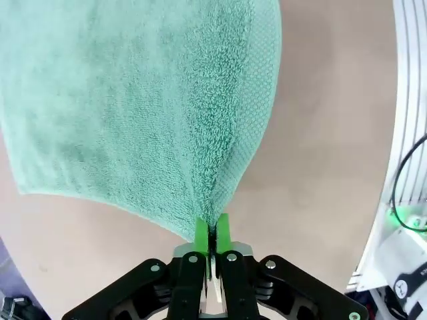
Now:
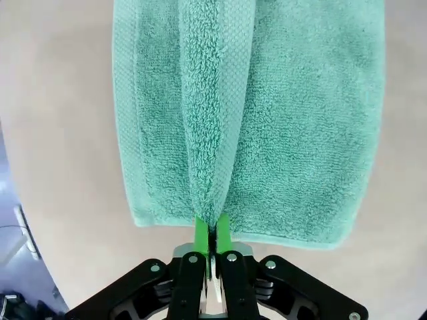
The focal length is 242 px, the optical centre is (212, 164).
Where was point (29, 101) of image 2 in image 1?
out of view
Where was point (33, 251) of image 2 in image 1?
hidden
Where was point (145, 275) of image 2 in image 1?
on the gripper
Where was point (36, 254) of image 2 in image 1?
hidden
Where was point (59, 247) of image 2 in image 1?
[0, 214]
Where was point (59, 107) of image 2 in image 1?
out of view
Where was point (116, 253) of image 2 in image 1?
[20, 214]
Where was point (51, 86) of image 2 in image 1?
out of view
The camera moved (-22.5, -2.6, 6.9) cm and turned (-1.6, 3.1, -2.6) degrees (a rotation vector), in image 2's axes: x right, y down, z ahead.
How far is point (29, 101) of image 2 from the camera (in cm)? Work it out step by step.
Match in image 1: out of view, so can't triangulate
Estimated depth ≈ 14.9 cm
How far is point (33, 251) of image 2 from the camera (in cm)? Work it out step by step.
Match in image 1: hidden, so can't triangulate
Estimated depth ≈ 143.7 cm
